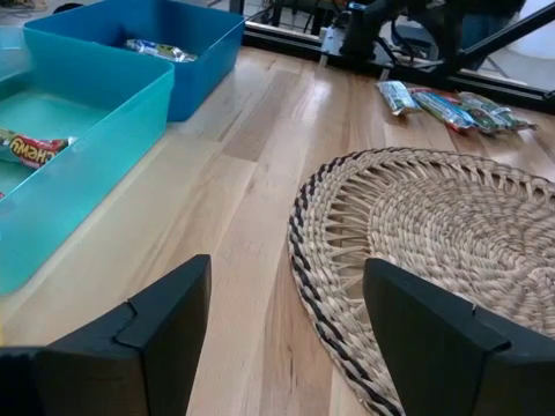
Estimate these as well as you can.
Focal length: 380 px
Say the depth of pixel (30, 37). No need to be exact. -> 0.37 m.
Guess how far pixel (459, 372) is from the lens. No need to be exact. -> 0.07 m.
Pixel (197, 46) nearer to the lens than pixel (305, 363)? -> No.
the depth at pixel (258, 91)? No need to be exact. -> 0.52 m.
